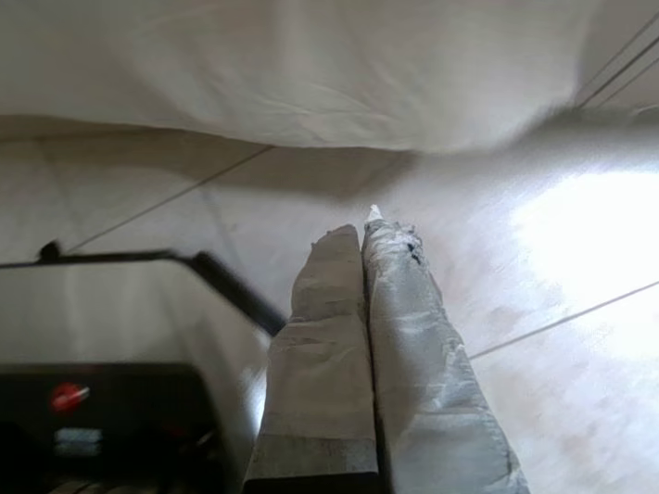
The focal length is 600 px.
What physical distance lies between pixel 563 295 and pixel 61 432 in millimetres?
547

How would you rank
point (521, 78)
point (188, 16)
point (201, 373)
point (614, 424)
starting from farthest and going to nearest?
point (614, 424) → point (201, 373) → point (521, 78) → point (188, 16)

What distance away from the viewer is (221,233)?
0.744 meters

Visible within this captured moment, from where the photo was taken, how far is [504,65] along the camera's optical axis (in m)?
0.325

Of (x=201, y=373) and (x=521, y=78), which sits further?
(x=201, y=373)

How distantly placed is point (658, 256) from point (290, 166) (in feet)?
1.413

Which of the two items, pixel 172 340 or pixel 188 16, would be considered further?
pixel 172 340

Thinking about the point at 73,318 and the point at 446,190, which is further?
the point at 446,190

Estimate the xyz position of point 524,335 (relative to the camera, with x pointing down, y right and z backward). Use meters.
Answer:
(0.103, 0.224, -0.688)

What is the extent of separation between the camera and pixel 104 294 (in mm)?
514

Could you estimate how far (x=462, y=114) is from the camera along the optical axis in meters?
0.362

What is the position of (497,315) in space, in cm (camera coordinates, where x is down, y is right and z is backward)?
(8.0, 19.4, -69.2)

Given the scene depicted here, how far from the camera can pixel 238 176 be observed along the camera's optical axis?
72.7 centimetres

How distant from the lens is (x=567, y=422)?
26.74 inches

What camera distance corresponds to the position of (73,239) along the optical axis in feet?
2.564

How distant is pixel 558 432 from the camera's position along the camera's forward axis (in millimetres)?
680

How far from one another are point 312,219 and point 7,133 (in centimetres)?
41.1

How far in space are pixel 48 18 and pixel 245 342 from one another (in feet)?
0.946

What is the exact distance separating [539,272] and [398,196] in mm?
185

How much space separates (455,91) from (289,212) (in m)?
0.409

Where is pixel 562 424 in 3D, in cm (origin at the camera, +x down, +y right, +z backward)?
(20.5, 26.8, -68.0)

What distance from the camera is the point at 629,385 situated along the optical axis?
671 mm

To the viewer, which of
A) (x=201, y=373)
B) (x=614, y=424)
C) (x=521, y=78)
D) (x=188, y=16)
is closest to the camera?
(x=188, y=16)
